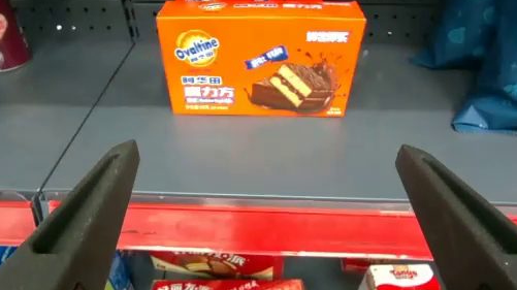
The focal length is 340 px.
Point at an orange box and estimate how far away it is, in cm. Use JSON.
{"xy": [260, 58], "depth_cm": 31.6}
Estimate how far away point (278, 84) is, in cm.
33.2
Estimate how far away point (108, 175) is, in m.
0.097
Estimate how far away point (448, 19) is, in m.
0.407
